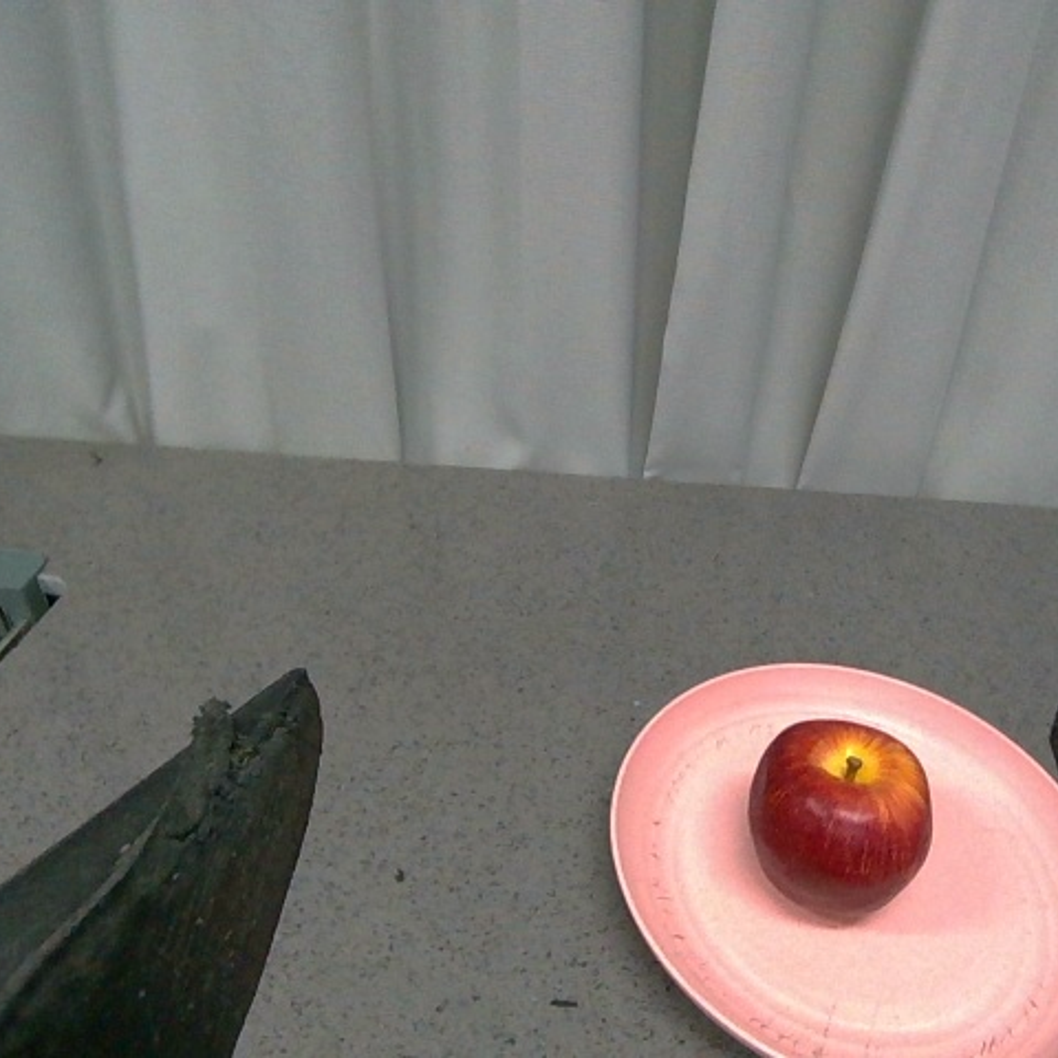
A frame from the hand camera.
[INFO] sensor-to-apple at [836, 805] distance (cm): 36.0
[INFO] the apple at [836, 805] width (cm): 7.5
